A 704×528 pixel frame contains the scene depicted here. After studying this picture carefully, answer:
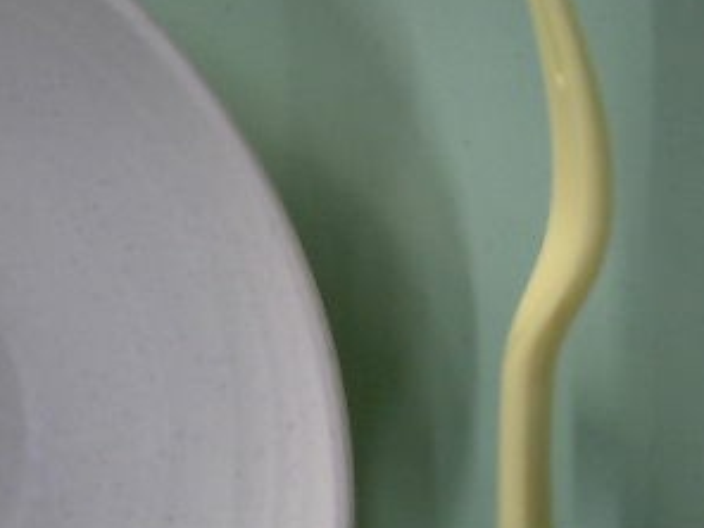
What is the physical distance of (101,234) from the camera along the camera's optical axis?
187 millimetres

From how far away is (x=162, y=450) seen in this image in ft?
0.627

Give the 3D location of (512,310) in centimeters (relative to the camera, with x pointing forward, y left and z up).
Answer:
(17.8, -2.6, -0.8)

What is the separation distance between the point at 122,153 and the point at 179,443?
50 mm

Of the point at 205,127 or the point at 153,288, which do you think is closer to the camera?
the point at 205,127

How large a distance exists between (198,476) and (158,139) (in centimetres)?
5.7

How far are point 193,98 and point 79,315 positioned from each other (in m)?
0.052

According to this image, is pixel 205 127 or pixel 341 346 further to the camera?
pixel 341 346

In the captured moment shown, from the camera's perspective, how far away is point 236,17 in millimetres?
182

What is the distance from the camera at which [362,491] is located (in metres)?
0.189

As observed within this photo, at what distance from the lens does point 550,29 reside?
0.163 m

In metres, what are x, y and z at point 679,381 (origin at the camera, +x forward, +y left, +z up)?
(0.173, -0.052, -0.019)

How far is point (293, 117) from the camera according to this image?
0.597 ft

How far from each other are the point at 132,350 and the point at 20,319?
0.020 meters

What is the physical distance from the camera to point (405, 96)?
177 millimetres

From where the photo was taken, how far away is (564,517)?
0.594ft

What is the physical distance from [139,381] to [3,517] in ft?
0.119

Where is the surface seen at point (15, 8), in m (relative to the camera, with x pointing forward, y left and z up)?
(0.178, 0.053, 0.041)

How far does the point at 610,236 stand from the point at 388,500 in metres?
0.062

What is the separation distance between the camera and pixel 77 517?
0.197m

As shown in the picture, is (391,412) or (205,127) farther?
(391,412)
